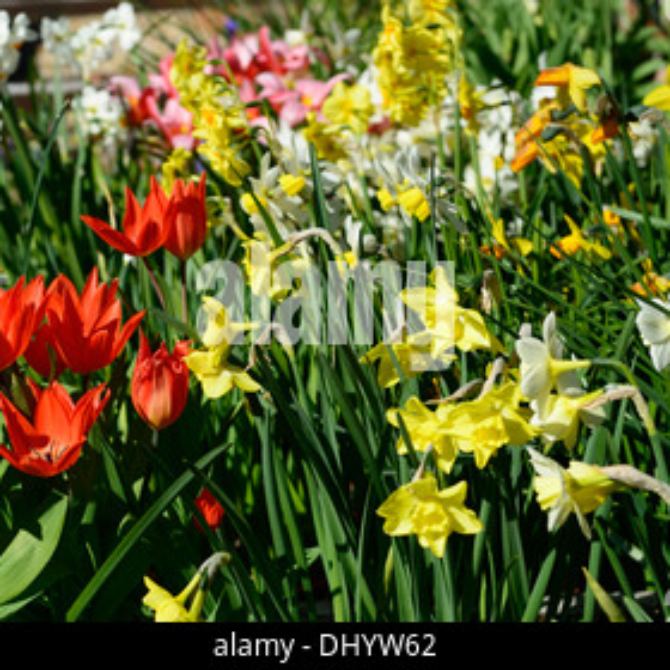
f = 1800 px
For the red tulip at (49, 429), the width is 0.08 m.
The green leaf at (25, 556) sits 1.28 m from the camera.
